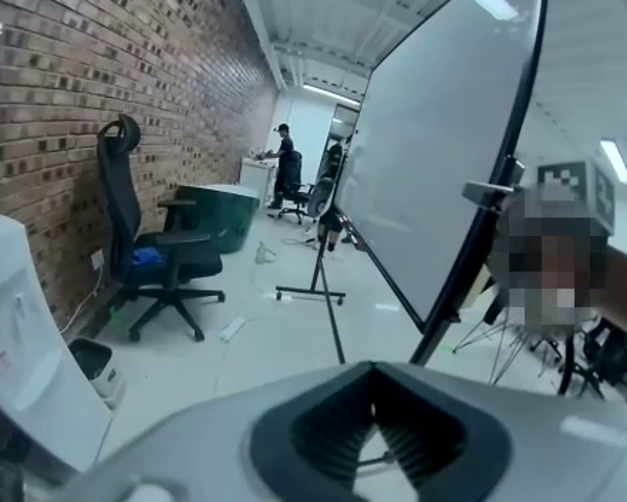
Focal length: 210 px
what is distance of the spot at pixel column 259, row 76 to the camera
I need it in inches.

99.8

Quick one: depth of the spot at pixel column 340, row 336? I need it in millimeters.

1336

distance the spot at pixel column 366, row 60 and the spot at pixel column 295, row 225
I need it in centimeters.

269.7

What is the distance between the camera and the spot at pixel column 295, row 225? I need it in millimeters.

3261

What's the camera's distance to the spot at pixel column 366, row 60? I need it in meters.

2.484

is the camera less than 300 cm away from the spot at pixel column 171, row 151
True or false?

True

